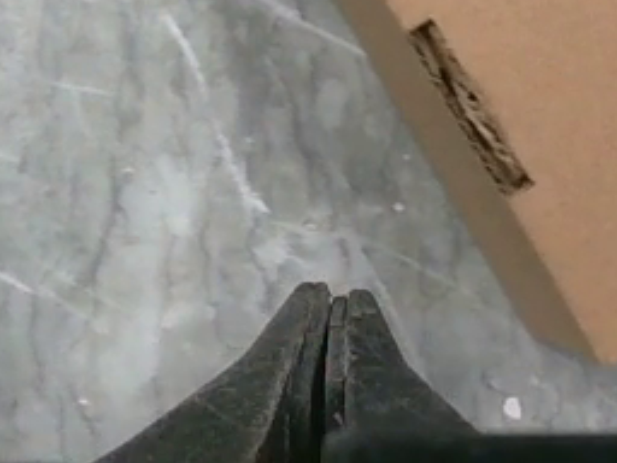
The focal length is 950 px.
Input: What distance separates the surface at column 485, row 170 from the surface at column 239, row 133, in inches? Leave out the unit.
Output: 2.7
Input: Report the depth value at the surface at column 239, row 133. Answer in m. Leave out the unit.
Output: 0.197
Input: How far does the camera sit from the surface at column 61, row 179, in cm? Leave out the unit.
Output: 19.8
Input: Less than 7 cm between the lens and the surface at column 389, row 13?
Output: No.
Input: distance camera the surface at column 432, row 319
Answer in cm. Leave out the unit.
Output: 19.6
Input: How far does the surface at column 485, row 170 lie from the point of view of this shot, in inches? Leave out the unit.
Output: 5.7
